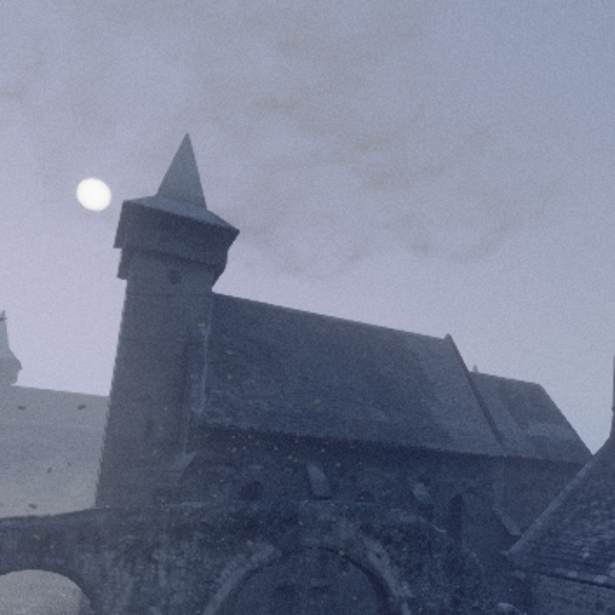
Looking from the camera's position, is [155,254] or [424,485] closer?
[424,485]

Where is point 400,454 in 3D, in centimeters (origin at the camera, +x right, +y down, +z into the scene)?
(372, 590, 2121)

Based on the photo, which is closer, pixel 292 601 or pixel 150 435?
pixel 292 601

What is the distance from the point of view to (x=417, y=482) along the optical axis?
68.4 feet

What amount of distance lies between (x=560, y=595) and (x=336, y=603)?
25.9ft

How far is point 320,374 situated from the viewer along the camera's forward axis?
902 inches

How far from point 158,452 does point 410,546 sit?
994 centimetres

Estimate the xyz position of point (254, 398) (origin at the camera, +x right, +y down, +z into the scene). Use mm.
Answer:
(-1882, 3475, 20465)

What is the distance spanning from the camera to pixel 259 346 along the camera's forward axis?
23030 mm

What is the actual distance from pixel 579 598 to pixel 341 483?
29.7ft

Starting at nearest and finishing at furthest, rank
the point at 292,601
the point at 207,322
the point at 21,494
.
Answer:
the point at 292,601
the point at 207,322
the point at 21,494

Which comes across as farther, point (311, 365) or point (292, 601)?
point (311, 365)

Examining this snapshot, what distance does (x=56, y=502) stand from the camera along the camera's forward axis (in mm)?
36884

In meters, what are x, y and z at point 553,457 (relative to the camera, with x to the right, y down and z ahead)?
(11.34, 6.96, 23.86)

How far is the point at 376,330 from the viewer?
27.0m

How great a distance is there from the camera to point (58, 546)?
1318cm

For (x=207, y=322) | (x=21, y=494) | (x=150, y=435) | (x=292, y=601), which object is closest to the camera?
(x=292, y=601)

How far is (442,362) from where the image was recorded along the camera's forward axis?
26830 mm

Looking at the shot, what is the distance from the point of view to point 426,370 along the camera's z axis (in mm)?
25768

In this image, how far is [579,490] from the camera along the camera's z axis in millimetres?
21158

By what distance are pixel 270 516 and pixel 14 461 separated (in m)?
31.4

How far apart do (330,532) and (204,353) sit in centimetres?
895

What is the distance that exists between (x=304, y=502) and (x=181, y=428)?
6923mm
